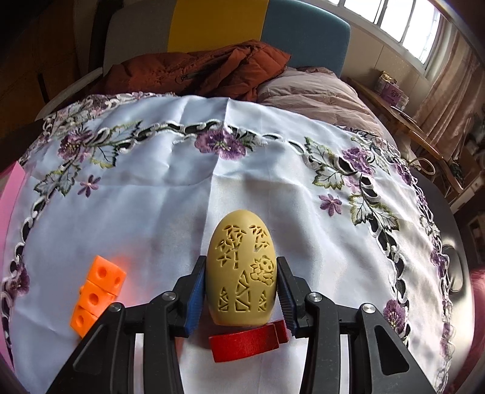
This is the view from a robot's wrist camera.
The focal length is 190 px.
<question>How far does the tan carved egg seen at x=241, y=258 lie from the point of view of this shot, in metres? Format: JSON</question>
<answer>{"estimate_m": 0.098}</answer>
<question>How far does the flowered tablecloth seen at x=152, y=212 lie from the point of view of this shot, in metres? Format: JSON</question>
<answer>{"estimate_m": 0.143}</answer>
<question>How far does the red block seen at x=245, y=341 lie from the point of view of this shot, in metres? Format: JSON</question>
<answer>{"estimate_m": 0.081}</answer>
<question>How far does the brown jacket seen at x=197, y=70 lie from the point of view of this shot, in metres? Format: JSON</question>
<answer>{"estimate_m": 0.399}</answer>
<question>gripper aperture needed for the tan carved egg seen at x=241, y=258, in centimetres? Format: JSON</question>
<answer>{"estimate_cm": 3.9}</answer>
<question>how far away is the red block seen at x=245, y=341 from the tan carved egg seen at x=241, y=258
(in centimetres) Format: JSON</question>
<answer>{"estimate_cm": 4.7}</answer>
